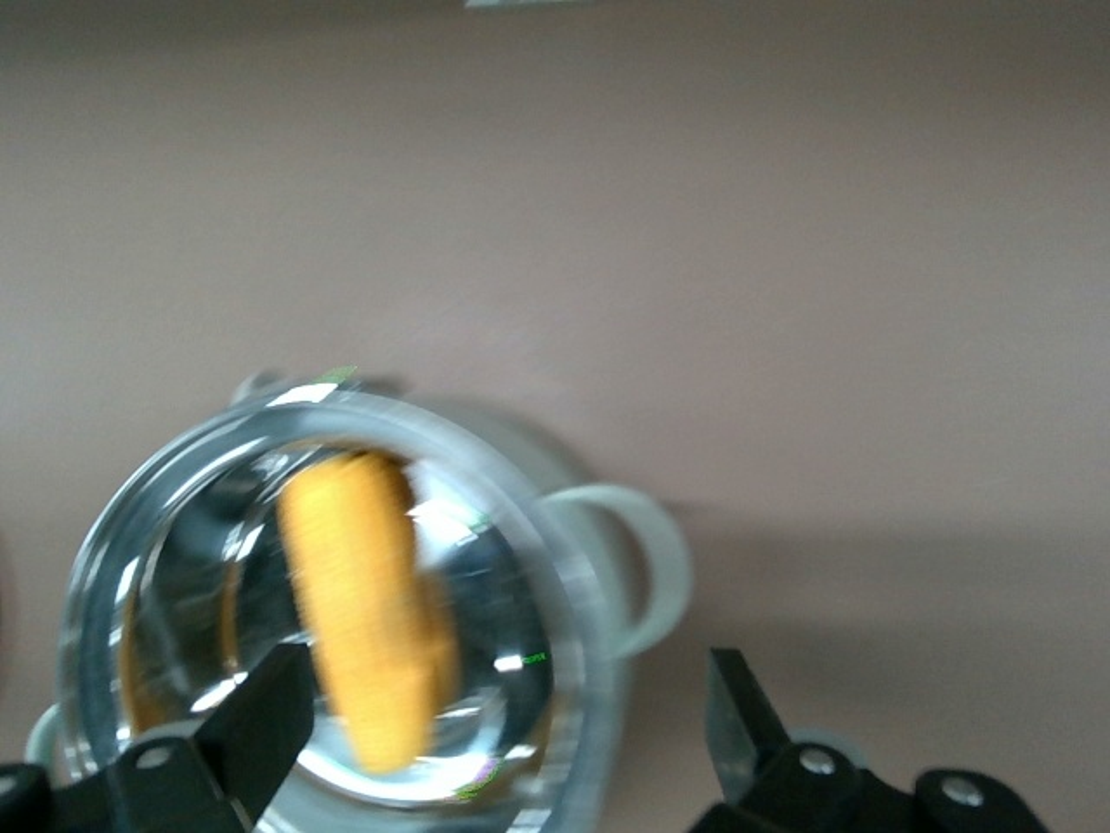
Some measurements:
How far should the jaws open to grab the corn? 6.0 centimetres
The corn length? 14.3 centimetres
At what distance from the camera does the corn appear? 29.7 centimetres
